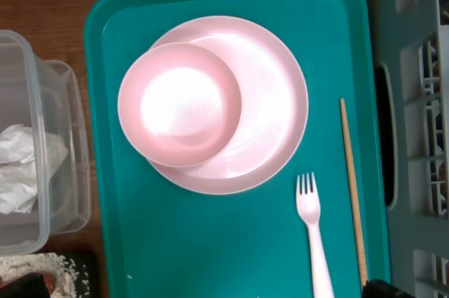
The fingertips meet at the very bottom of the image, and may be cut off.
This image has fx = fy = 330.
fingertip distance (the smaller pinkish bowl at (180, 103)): 288 mm
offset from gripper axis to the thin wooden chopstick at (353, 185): right: 161 mm, down: 94 mm
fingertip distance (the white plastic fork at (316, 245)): 287 mm
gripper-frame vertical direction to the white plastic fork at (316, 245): down
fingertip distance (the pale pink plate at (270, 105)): 292 mm
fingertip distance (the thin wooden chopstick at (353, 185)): 308 mm
